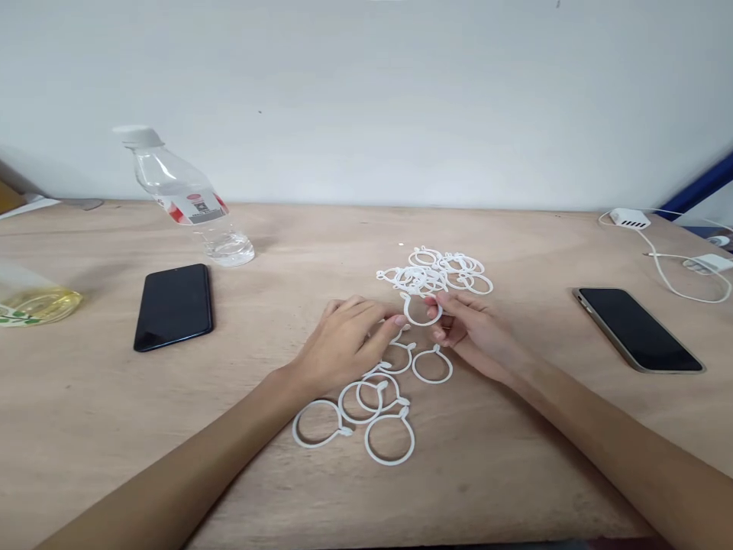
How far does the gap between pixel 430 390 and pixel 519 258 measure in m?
0.327

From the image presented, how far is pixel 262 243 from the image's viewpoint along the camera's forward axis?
0.445 m

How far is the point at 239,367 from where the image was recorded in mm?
273

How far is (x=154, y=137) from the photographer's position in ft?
0.835

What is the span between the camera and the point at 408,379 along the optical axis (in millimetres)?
249

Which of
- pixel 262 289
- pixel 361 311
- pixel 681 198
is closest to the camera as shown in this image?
pixel 361 311

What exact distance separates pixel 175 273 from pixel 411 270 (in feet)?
1.381

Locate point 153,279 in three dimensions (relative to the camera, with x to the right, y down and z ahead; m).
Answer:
(-0.381, 0.009, 0.464)

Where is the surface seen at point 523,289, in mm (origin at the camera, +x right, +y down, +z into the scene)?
(243, 30, 344)

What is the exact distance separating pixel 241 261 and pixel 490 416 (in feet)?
1.396

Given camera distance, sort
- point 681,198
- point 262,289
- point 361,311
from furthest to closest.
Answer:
point 681,198
point 262,289
point 361,311

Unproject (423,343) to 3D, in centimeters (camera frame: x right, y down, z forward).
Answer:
(6.9, 10.7, 27.8)

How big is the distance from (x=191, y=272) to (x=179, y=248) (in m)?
0.063

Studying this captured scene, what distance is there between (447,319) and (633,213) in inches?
24.31

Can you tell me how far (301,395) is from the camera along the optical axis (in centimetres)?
20.9

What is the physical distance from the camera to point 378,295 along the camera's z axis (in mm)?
345

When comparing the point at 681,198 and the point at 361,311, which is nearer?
the point at 361,311

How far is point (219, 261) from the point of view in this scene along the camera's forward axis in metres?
0.402

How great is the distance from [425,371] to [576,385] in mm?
133

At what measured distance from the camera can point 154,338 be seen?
0.457m

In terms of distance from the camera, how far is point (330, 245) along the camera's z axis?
17.24 inches
